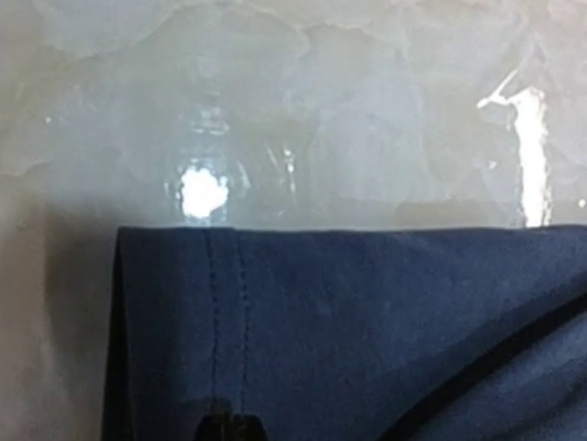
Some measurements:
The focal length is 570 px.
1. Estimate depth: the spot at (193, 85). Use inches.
5.0 in.
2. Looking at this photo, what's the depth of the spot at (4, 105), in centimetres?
11.5 cm.
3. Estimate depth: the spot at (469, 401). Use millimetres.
131 mm.
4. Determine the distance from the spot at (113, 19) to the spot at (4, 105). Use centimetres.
3.3 cm.
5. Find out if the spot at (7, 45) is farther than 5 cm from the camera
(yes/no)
Yes.
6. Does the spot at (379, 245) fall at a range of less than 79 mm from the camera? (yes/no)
No.
